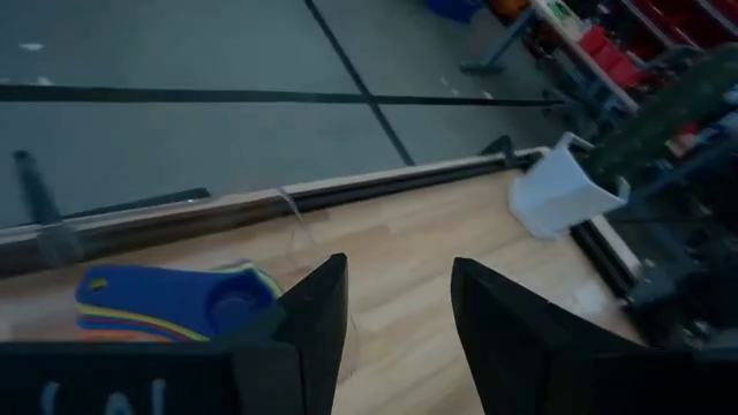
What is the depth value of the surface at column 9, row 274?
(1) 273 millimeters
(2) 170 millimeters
1
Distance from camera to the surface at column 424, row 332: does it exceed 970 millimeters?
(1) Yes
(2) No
2
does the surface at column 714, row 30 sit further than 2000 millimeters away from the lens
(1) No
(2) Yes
2
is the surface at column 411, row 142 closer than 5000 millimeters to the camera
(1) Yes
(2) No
1
